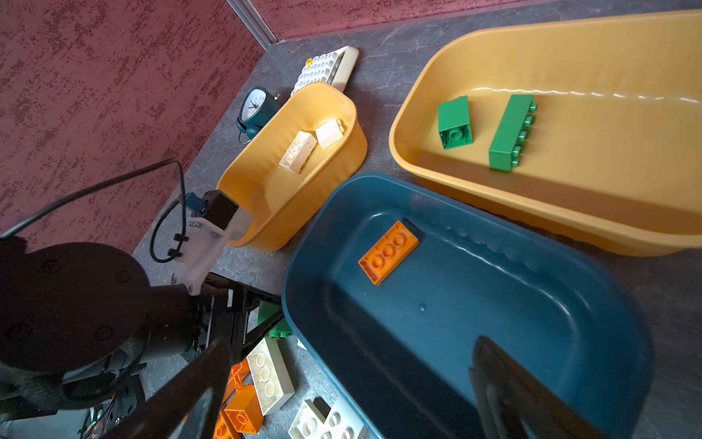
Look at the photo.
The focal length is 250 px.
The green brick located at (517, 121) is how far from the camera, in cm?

Depth: 23.1 cm.

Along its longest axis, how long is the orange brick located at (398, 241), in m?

Looks like 0.065 m.

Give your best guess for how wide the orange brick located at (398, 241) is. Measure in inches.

I'd put it at 1.4 in.

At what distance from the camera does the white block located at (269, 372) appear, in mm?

272 mm from the camera.

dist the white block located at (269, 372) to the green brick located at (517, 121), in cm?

Around 35.0 cm.

